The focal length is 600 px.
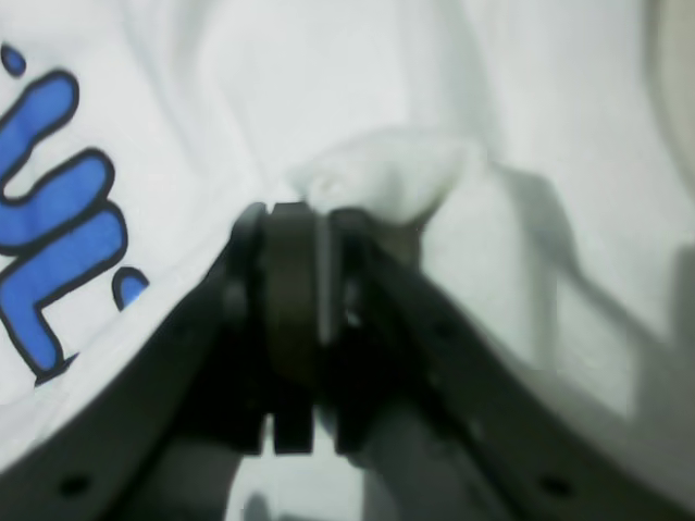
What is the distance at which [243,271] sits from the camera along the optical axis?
0.095 m

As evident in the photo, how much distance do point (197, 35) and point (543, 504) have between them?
0.465 ft

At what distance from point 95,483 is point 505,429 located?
4.3 cm

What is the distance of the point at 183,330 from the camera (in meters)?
0.085

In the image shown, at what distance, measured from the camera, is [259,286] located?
97 millimetres

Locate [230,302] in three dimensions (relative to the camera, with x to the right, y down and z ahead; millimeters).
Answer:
(-18, 6, 89)

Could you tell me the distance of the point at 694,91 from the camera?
4.30 inches

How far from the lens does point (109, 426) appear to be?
0.067 meters

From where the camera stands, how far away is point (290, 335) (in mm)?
95

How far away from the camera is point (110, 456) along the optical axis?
0.062 m

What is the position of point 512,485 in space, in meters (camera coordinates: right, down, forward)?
(0.016, 0.022, 0.058)

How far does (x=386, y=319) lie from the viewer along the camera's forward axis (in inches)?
3.35

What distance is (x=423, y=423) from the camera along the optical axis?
0.075 metres

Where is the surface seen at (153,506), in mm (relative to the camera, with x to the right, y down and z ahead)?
(-21, 26, 63)
